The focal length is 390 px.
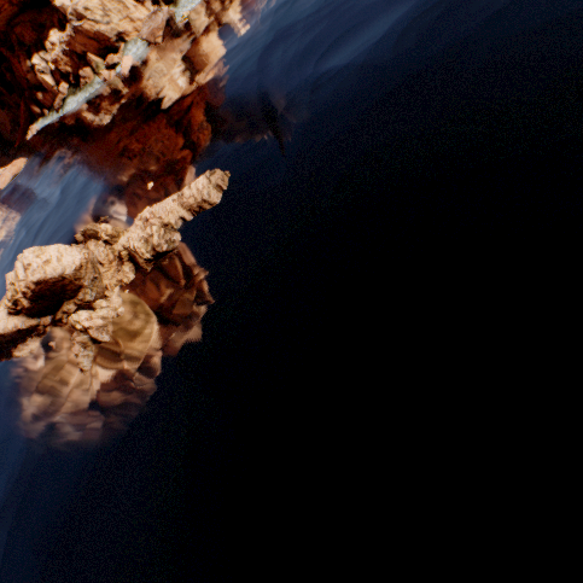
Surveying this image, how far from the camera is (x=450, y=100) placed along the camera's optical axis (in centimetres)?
1095

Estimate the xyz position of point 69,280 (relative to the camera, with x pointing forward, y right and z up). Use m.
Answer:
(17.75, -10.15, 0.58)

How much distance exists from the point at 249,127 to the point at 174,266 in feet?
24.4

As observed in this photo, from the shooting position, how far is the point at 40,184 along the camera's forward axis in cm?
3508

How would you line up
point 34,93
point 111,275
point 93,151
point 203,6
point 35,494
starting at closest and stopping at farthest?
point 35,494
point 111,275
point 93,151
point 203,6
point 34,93

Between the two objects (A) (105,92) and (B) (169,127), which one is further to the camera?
(A) (105,92)

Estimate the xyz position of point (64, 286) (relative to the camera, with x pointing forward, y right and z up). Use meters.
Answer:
(17.93, -10.46, 0.31)

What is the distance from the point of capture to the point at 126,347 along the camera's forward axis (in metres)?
14.3

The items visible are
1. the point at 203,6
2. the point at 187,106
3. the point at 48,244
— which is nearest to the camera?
the point at 187,106

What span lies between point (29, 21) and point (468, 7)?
5897 centimetres

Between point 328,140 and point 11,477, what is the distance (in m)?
16.5

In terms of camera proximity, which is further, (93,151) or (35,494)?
(93,151)

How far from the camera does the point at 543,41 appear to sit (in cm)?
1005

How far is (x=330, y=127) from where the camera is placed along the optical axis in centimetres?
1373

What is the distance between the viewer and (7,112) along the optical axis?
64349 mm

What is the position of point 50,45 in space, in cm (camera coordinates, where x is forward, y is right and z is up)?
(4754, -3108, 3184)

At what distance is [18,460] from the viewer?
1471 cm

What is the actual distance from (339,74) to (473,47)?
17.6 ft

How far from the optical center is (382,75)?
13.4 m

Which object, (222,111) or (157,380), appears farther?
(222,111)

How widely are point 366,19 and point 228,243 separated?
1188cm

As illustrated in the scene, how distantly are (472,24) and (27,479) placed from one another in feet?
70.3

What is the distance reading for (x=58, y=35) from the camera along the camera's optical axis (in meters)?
46.8
